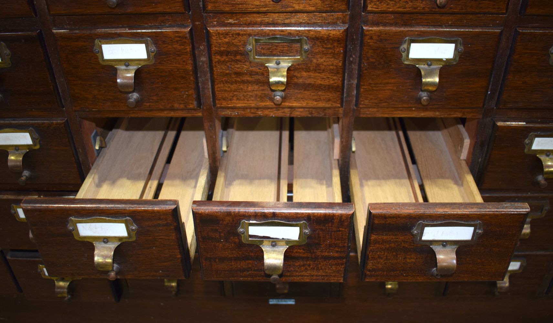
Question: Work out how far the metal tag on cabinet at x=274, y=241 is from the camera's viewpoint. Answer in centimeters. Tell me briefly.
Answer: Around 75.5cm.

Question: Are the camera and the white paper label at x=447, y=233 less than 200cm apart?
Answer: Yep

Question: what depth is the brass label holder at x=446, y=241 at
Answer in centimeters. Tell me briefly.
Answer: Looks like 75.3cm.

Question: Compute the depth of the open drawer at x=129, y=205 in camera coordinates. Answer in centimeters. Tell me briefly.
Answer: Depth: 73.5cm.

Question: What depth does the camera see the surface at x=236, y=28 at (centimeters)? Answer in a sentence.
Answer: That's 77.7cm.

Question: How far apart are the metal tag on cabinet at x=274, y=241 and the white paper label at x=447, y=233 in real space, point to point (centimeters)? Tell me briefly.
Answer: Best guess: 17.6cm.

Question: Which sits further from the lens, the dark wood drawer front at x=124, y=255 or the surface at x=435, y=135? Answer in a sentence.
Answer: The surface at x=435, y=135 is the more distant one.

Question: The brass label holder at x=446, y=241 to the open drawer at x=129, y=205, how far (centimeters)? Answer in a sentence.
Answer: It's about 32.3cm.

